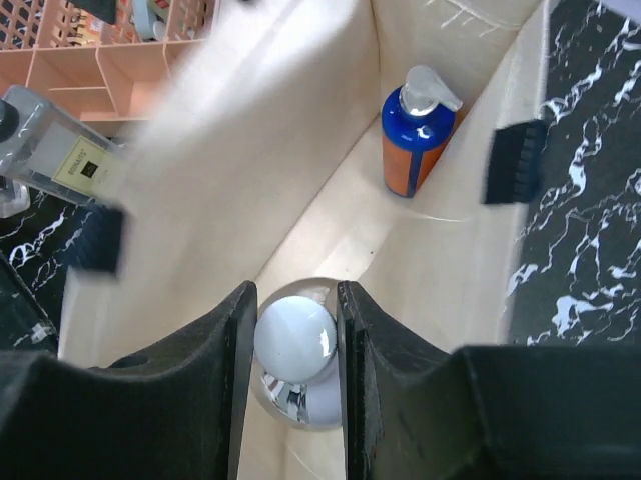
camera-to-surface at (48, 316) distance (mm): 466
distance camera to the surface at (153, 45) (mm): 411
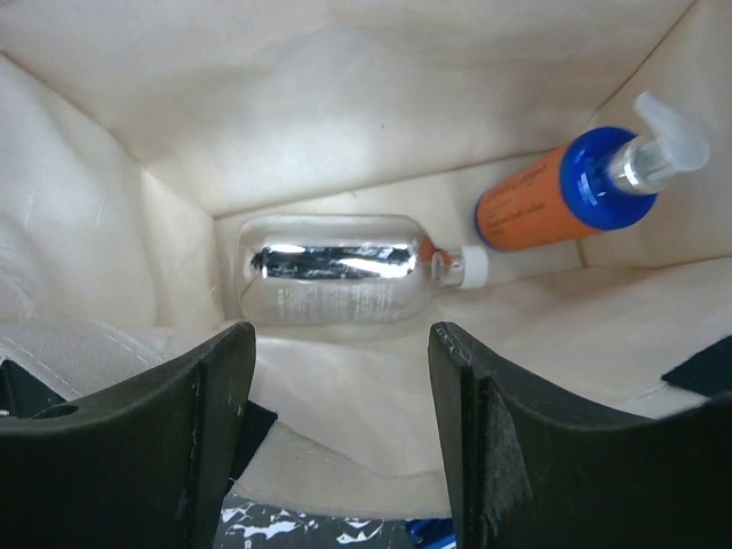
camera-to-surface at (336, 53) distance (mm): 236
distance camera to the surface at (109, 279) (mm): 212
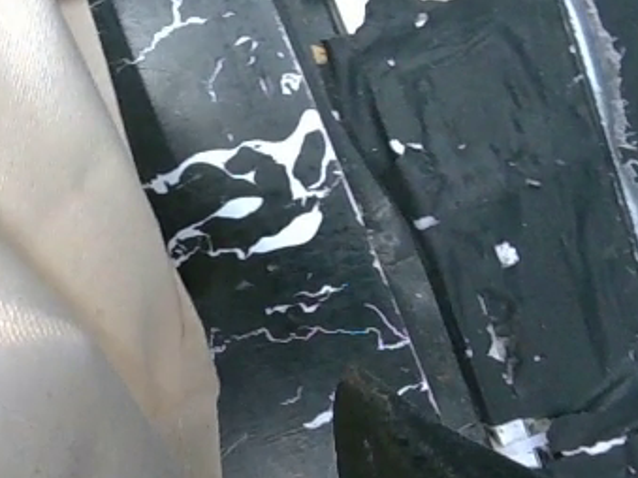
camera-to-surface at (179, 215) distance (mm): 242
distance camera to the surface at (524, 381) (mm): 263
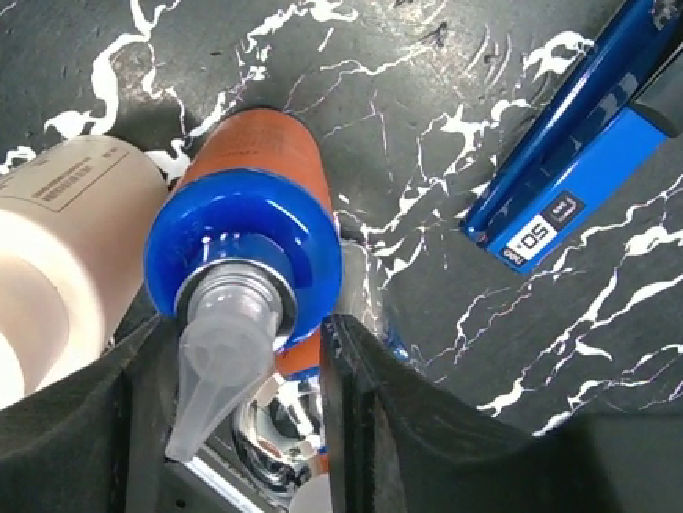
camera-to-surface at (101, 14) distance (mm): 264
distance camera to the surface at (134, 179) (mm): 253
